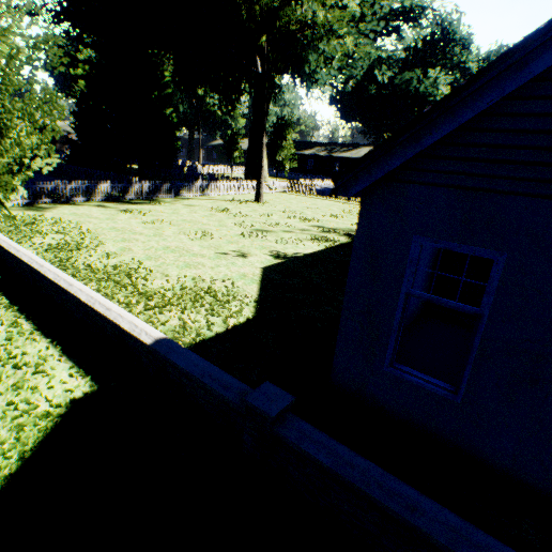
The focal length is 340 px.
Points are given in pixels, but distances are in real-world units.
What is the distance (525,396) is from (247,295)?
21.2 feet

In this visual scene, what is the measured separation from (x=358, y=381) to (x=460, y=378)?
4.82 feet

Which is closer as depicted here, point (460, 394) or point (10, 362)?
point (460, 394)

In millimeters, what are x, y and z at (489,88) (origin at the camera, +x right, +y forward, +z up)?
(2103, 3446, 1865)

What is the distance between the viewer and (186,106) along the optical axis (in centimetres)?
6714

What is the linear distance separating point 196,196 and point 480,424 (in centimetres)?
2660

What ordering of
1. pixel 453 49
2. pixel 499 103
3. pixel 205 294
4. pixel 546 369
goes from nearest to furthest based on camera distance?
pixel 499 103, pixel 546 369, pixel 205 294, pixel 453 49

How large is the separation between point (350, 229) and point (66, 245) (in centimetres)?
1443

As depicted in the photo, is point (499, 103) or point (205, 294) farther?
point (205, 294)

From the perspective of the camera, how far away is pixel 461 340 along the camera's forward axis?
8.16m

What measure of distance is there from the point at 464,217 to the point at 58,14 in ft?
114

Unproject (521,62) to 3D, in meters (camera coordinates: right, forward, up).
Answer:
(2.29, 3.26, 2.00)

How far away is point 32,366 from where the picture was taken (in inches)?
222

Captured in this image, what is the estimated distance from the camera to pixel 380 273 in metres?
4.96

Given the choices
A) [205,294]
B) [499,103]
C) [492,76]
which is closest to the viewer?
[492,76]

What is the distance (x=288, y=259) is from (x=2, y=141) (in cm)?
942

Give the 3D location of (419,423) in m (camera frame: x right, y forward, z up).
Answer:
(2.06, 5.10, -2.12)

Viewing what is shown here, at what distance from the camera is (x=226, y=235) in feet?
51.8

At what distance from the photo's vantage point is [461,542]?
9.67 feet

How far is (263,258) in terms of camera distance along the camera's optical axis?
12.9 m

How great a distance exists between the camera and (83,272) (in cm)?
974

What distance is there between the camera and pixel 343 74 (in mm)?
34190

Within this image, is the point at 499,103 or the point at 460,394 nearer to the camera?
the point at 499,103
